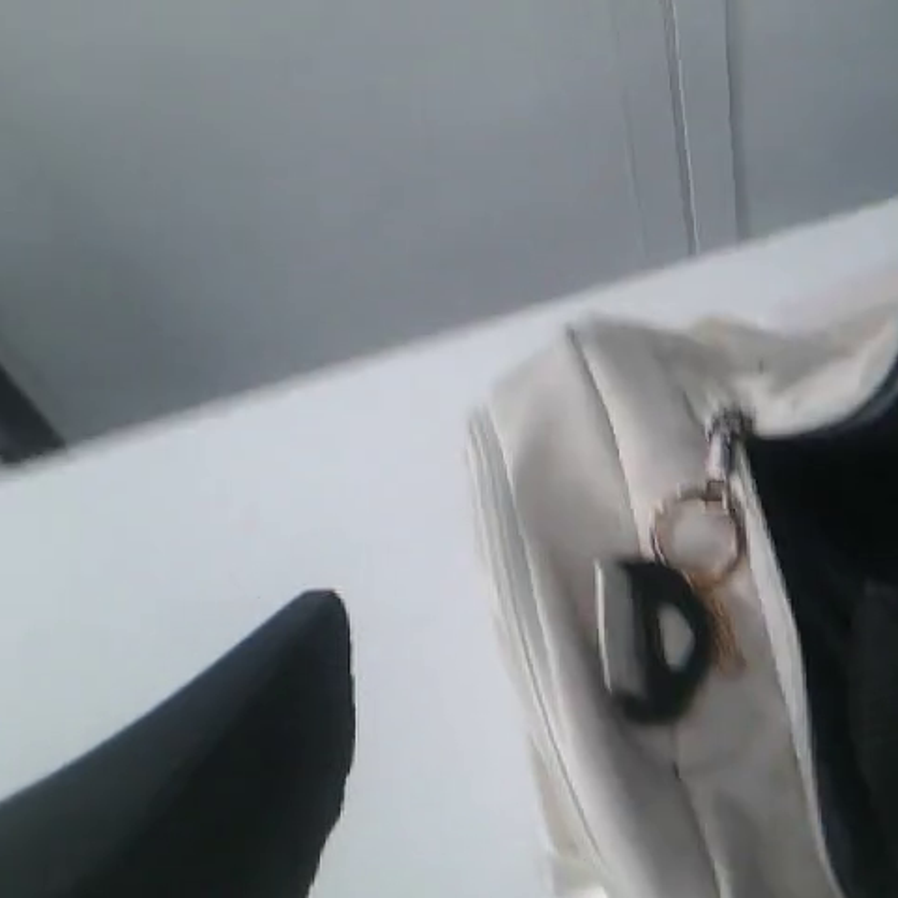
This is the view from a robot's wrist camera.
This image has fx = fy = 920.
From the fingertips, how far forward (along the gripper axis) is the bag at (753, 678) (centimetres)? Digits only.
12.0

How far should you strafe to line up with the bag at (753, 678) (centimetres)? Digits only. Count right as positive.
4.6

State the up/down offset of the bag at (753, 678) from the gripper's pointing line in the gripper's own frame. Measure in centimetres. Digits only. Use signs: + is down.
9.3

